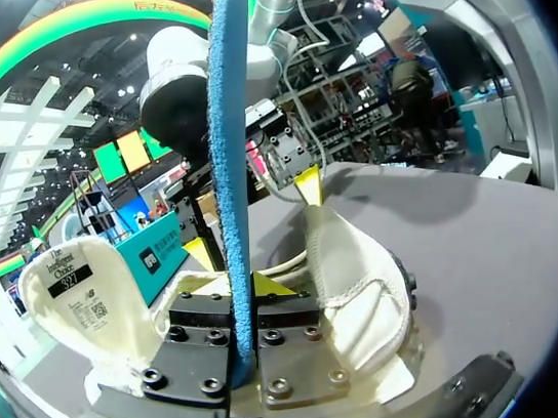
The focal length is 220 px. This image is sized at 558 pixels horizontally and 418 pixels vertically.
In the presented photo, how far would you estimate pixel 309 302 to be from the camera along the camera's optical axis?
83 mm

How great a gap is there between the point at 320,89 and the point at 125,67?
5063 mm

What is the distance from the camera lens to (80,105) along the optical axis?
3337 mm

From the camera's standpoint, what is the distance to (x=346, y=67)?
2.01m

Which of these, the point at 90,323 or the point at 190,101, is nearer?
the point at 90,323

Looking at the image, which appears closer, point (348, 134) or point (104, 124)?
point (348, 134)

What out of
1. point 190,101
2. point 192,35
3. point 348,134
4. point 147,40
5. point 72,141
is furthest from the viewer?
point 72,141

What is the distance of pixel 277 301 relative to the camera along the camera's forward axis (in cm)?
8.4

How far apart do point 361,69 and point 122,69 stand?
5492 millimetres

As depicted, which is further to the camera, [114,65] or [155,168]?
[155,168]

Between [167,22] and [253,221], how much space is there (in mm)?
5044

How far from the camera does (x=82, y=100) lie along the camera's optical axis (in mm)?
3301

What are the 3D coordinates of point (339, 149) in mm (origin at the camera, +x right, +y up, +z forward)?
(662, 638, 2237)

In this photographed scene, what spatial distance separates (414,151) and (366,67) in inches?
47.79

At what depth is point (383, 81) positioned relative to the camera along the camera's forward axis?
201.9 cm

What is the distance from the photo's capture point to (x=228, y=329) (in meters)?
0.07

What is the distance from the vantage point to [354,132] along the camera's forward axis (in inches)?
88.90

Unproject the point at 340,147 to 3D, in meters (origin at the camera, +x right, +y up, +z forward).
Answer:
(0.673, 0.659, 2.229)

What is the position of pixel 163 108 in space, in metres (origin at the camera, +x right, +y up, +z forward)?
(-0.084, 0.074, 0.131)

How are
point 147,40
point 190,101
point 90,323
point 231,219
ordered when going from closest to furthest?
1. point 231,219
2. point 90,323
3. point 190,101
4. point 147,40

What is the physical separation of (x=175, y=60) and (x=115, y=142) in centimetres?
733.2

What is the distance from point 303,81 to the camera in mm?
2169

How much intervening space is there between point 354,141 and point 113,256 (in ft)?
8.15
